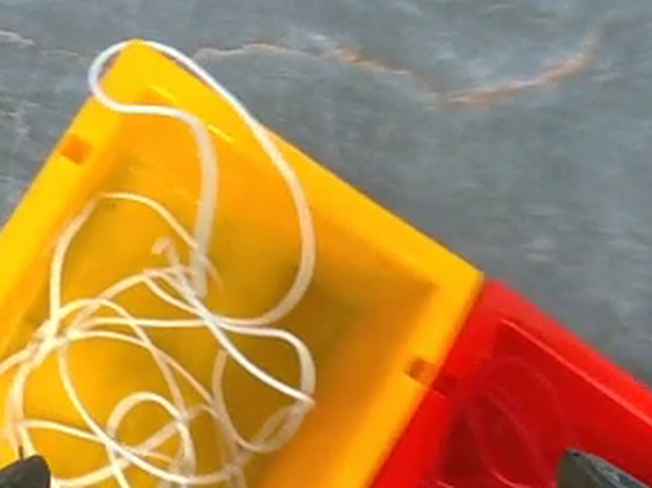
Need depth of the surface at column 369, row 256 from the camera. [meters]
0.267 meters
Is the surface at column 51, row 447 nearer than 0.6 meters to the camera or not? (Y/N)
Y
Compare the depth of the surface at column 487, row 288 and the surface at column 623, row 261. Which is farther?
the surface at column 623, row 261
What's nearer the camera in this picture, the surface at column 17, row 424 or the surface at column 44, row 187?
the surface at column 44, row 187
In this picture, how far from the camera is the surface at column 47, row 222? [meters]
0.233 meters
